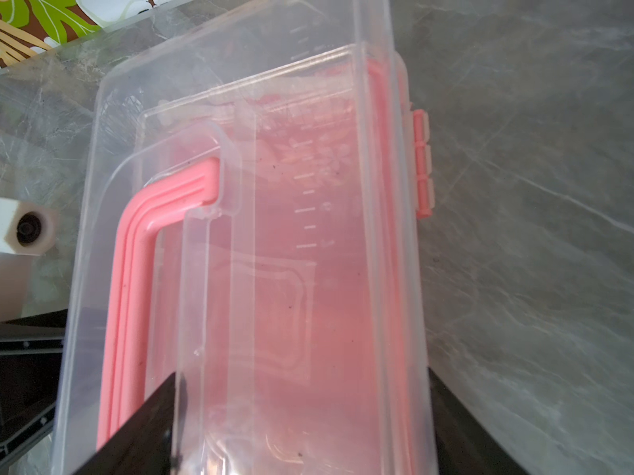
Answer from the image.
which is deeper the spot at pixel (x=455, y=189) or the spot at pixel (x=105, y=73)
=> The farther one is the spot at pixel (x=105, y=73).
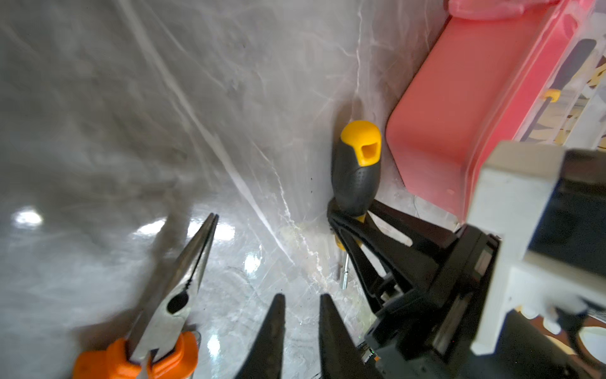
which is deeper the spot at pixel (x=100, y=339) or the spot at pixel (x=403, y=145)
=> The farther one is the spot at pixel (x=403, y=145).
